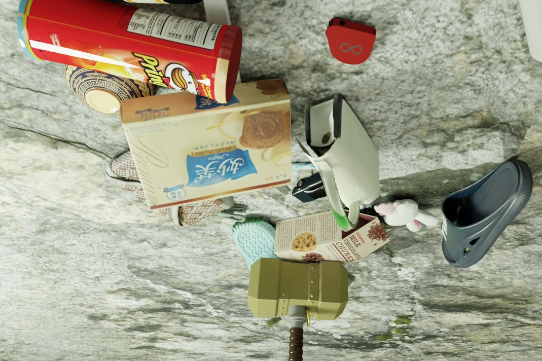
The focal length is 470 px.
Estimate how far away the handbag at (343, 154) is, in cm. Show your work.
Opposite edges: (315, 101), (367, 206)
Physical size ≈ 16.4 cm
Size in the image = √((367 − 315)² + (206 − 101)²) = 117 px
Distance from the camera = focal length × physical size ÷ size in the image = 470 × 16.4 ÷ 117 = 65.9 cm
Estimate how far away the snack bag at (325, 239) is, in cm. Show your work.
Opposite edges: (275, 235), (389, 237)
Physical size ≈ 22.4 cm
Size in the image = √((389 − 275)² + (237 − 235)²) = 114 px
Distance from the camera = focal length × physical size ÷ size in the image = 470 × 22.4 ÷ 114 = 92.4 cm
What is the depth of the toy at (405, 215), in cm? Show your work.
Opposite edges: (374, 205), (437, 223)
Physical size ≈ 12.0 cm
Size in the image = √((437 − 374)² + (223 − 205)²) = 66 px
Distance from the camera = focal length × physical size ÷ size in the image = 470 × 12.0 ÷ 66 = 85.5 cm
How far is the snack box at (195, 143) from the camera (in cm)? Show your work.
Opposite edges: (131, 155), (290, 130)
Physical size ≈ 21.8 cm
Size in the image = √((290 − 131)² + (155 − 130)²) = 161 px
Distance from the camera = focal length × physical size ÷ size in the image = 470 × 21.8 ÷ 161 = 63.6 cm
